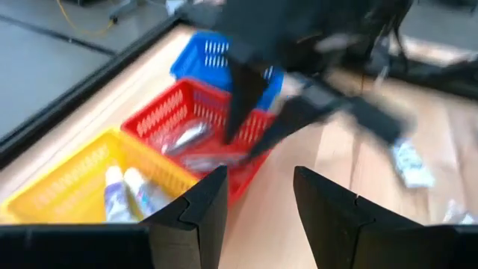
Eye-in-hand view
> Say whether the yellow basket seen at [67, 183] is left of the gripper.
yes
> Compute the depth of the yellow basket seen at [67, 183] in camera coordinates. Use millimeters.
238 millimeters
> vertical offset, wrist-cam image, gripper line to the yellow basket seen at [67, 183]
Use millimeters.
down 69 millimeters
